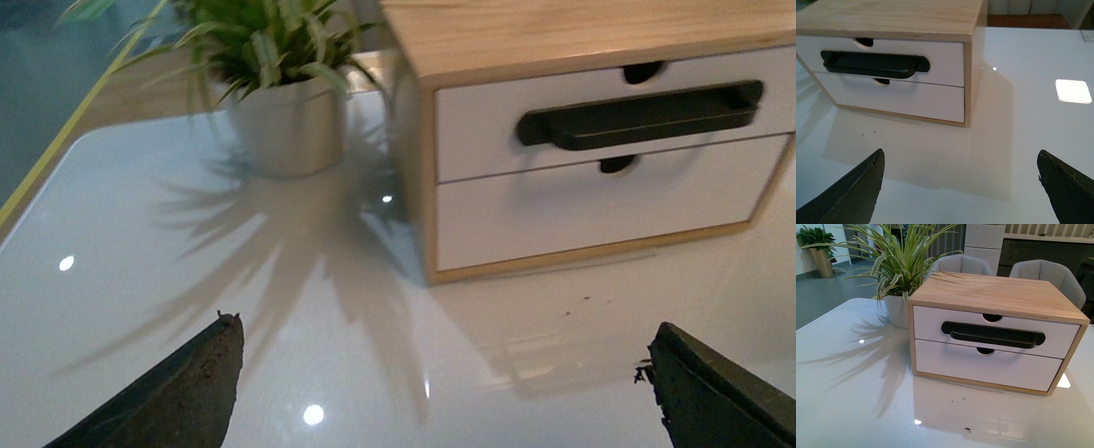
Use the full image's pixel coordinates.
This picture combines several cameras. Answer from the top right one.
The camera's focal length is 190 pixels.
gripper aim correction toward the drawer @ 945,56 (centimeters): left by 0.9 and up by 0.6
the drawer @ 945,56 along-axis offset from the fingertips (centimeters): 20.5
